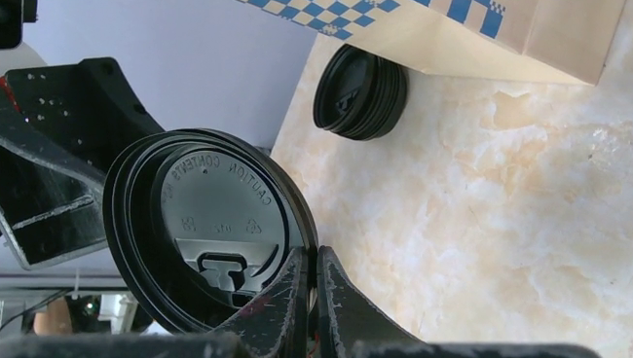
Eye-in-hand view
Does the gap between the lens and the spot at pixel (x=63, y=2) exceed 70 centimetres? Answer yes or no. No.
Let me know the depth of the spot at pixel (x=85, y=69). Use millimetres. 251 millimetres.
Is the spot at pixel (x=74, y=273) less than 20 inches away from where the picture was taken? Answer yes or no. No.
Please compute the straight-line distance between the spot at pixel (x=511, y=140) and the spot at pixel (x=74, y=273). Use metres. 0.676 metres.
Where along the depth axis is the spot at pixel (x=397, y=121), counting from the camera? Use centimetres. 41.5 centimetres.
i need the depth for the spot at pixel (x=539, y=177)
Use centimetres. 28.6 centimetres.
